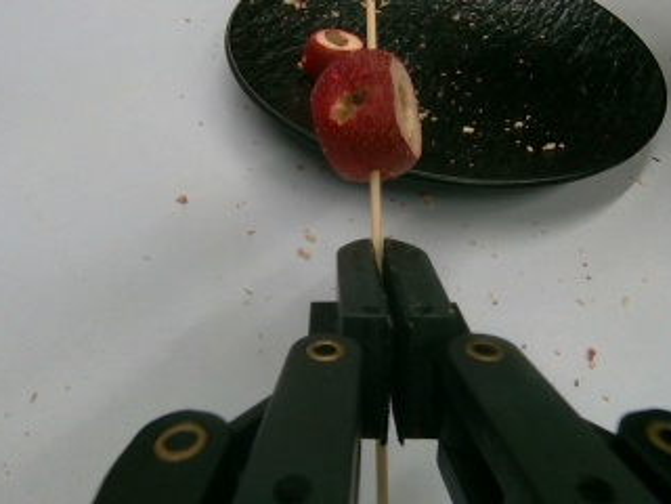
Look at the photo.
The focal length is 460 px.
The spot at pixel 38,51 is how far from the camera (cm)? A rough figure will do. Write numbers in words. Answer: Twenty-four centimetres.
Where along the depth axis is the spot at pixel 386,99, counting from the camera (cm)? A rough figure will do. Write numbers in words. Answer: Nine centimetres.
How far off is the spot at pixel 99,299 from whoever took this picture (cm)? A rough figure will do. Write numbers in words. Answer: Fifteen centimetres.
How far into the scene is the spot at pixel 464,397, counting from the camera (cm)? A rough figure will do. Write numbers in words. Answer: Six centimetres.
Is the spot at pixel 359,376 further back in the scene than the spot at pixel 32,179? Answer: Nope.
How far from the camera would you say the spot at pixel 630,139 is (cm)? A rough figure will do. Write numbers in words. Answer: Nineteen centimetres.
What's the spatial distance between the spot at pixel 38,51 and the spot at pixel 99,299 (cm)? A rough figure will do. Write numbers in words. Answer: Seventeen centimetres.
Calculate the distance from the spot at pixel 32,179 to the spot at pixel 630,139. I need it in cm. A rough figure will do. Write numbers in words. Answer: Twenty-four centimetres.
